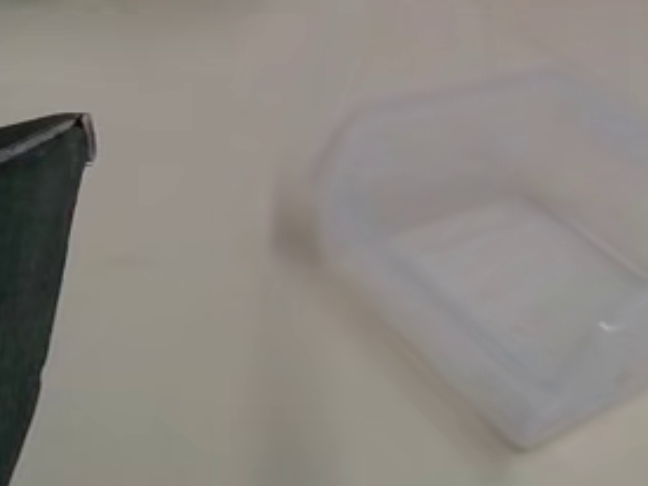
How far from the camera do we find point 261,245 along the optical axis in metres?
0.300

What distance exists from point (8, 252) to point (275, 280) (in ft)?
0.684

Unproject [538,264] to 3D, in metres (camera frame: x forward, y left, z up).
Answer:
(0.316, -0.073, -0.007)

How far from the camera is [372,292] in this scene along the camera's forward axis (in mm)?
291

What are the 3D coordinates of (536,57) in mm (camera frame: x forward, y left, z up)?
(457, -107, 94)

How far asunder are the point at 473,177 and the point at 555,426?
0.119 meters

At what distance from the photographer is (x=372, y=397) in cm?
25.7

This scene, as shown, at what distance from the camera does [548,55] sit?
46.3 centimetres

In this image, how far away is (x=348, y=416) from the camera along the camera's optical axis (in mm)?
250

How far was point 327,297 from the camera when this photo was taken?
0.286 m

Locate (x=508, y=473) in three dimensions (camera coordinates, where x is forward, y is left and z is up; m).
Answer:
(0.243, -0.047, -0.058)

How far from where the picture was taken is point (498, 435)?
253 mm

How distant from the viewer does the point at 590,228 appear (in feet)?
1.116

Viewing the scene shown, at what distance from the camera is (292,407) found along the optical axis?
25.0 cm
